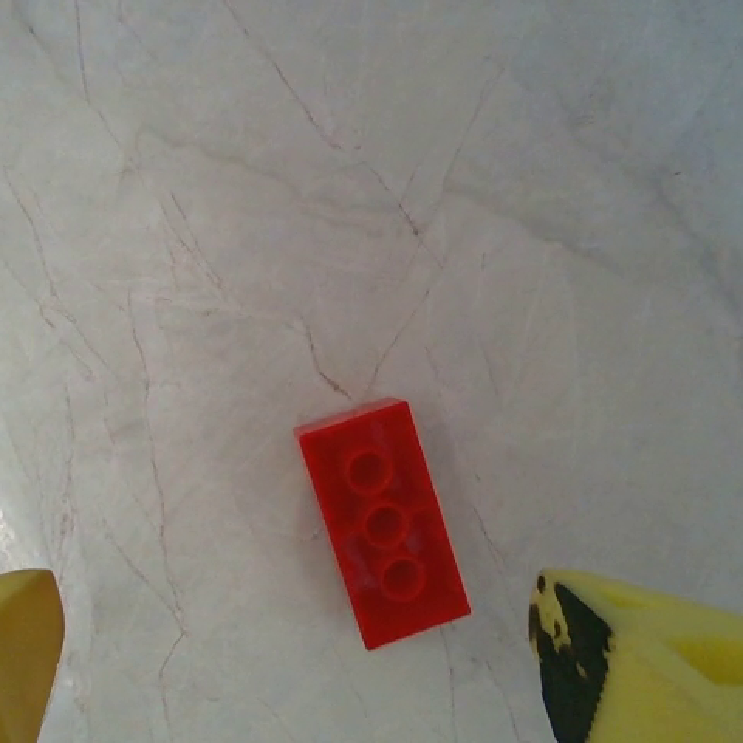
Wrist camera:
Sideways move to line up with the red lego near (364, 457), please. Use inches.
0.8 inches right.
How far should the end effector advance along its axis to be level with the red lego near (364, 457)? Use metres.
About 0.073 metres, forward only.
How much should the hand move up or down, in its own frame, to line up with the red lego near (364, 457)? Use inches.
Move the gripper 0.9 inches down.
